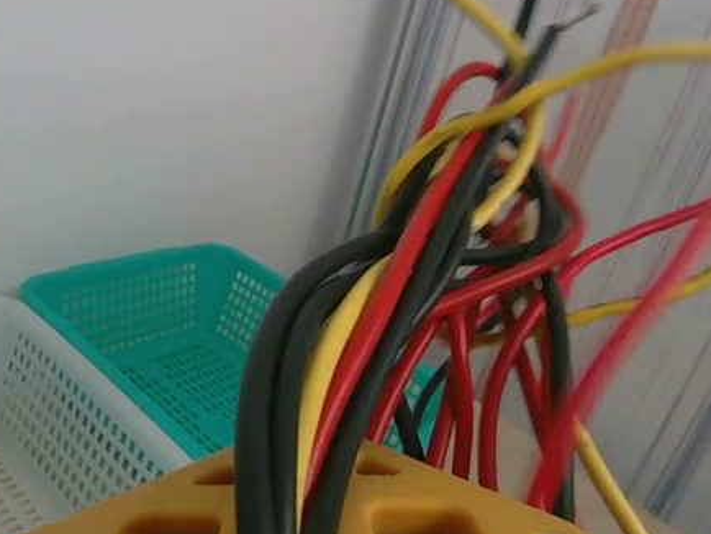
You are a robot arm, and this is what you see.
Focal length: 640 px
sensor-to-point <343, 64> distance	86 centimeters
depth at point <269, 377>	7 centimeters
point <413, 102> compared to point <221, 367>, nearer	Point <221, 367>
depth reading for point <105, 217>	66 centimeters
point <269, 377>–point <105, 217> distance	65 centimeters
distance from point <221, 367> to point <244, 344>	4 centimeters
Euclidean distance point <413, 102> to point <343, 64>	11 centimeters
